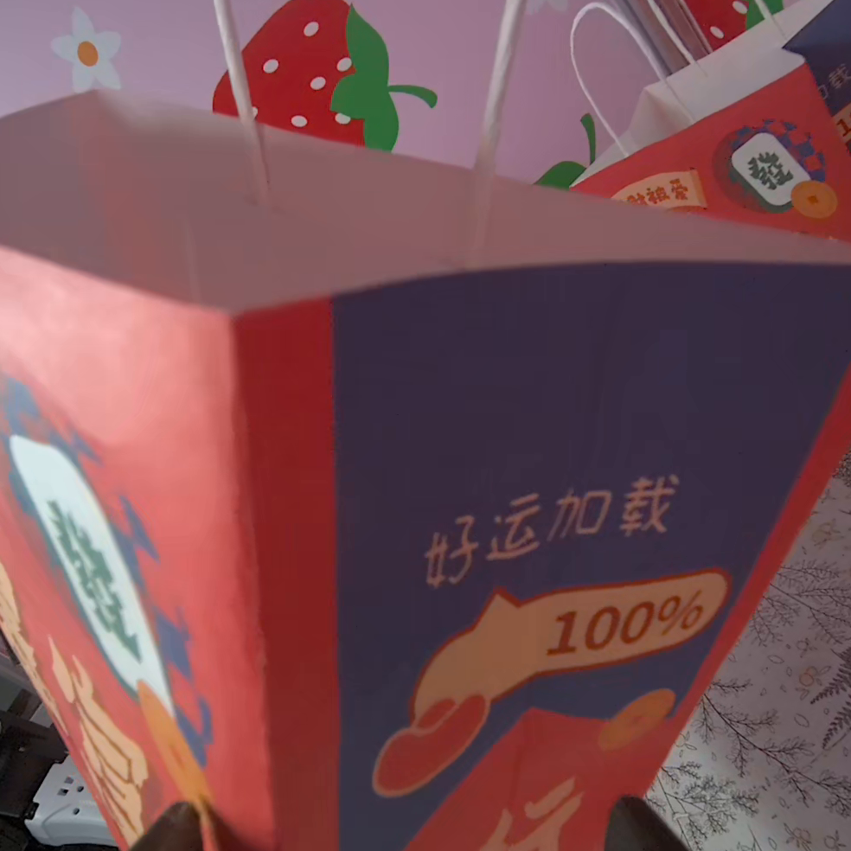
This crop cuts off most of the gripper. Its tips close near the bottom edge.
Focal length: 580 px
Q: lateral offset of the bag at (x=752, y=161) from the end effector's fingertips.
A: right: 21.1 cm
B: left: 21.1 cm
A: right: 21.1 cm
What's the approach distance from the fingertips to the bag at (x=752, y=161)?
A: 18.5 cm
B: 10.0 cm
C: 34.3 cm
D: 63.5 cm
C: 34.3 cm
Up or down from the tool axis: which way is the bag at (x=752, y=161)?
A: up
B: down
A: up
